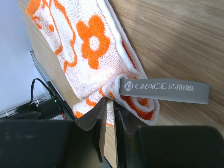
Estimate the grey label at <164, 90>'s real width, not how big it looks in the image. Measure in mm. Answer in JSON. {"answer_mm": 14}
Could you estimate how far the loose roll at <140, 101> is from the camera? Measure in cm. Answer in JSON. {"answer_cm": 12.0}
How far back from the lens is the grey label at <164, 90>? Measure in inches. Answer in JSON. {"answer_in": 3.5}
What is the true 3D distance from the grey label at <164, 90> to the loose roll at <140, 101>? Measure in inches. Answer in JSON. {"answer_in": 1.3}
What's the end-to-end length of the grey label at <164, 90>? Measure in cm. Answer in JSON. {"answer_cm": 6.0}
